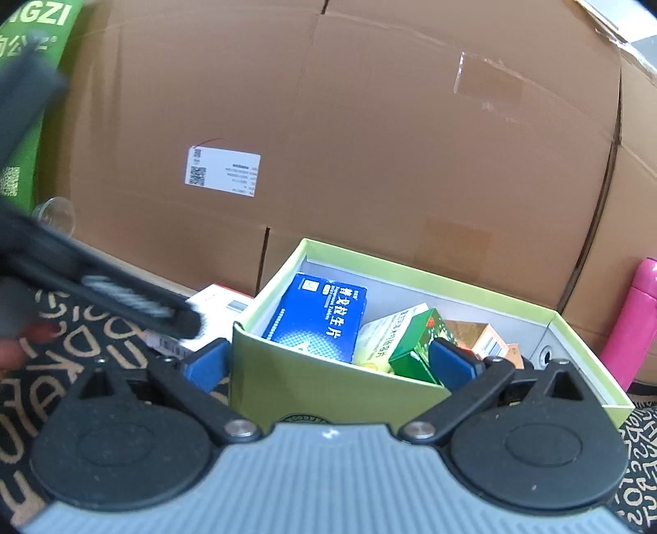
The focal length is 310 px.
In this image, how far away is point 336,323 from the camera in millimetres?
190

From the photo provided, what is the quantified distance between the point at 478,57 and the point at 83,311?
1.434ft

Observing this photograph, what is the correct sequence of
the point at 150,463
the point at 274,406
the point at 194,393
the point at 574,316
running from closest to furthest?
the point at 150,463 → the point at 194,393 → the point at 274,406 → the point at 574,316

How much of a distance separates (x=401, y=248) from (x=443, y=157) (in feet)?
0.306

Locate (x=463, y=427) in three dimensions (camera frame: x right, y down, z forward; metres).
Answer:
(0.028, 0.033, 0.054)

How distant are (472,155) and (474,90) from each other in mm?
63

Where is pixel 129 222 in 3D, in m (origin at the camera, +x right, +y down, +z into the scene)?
(-0.239, -0.057, 0.302)

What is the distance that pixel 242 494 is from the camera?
0.039 metres

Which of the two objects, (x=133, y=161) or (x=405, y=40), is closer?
(x=405, y=40)

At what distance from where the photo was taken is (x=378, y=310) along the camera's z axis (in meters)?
0.282

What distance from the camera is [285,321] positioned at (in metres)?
0.187

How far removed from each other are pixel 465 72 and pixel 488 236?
0.160 m

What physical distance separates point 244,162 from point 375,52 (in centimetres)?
16.0

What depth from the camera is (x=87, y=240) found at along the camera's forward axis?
1.042 ft

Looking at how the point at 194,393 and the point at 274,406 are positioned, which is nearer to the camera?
the point at 194,393

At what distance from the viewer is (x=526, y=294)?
28.4cm

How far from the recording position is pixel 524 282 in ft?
0.917

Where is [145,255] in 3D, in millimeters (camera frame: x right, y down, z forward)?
(-219, -17, 313)

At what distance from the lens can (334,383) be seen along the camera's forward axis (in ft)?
0.425

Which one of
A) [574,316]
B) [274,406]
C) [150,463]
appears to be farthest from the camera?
[574,316]

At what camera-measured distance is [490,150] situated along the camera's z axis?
23.9 centimetres

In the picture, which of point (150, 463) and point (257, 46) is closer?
point (150, 463)

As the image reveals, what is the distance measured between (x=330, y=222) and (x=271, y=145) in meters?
0.090
